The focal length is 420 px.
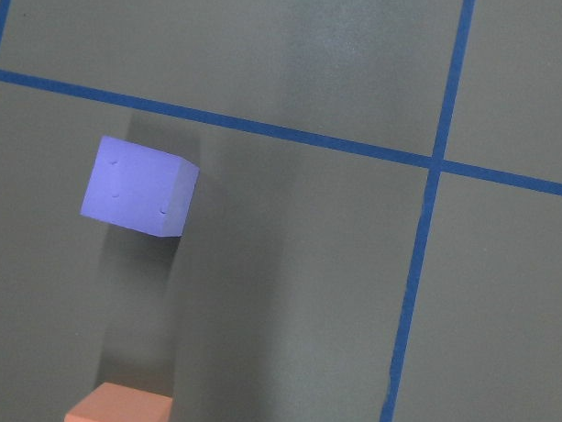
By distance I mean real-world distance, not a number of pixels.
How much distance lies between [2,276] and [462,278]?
1.303 feet

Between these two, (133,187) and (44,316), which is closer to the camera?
(133,187)

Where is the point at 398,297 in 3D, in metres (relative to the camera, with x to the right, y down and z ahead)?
(0.100, 0.074, 0.359)

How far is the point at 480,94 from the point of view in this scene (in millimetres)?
365

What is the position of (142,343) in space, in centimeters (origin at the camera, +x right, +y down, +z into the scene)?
(-11.8, 11.3, 36.2)

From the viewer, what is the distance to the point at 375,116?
0.37 metres

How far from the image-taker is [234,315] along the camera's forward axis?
362mm

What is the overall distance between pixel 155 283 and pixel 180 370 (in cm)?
7.6

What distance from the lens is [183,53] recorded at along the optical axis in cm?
37.3

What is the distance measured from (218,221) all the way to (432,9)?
0.26 metres

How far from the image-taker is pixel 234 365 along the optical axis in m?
0.36

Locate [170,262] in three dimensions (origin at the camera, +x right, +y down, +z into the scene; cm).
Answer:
(-9.5, 4.5, 36.5)

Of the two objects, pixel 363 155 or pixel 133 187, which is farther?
pixel 363 155

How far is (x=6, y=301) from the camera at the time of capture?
36.7 cm

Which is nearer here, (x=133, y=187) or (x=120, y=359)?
(x=133, y=187)

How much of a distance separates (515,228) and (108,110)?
1.204ft

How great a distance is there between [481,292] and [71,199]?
36.2 centimetres

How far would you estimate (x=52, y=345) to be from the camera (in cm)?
36.4

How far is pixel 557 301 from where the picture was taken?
35.6 cm

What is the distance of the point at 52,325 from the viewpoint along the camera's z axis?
14.37 inches

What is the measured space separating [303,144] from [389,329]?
174mm
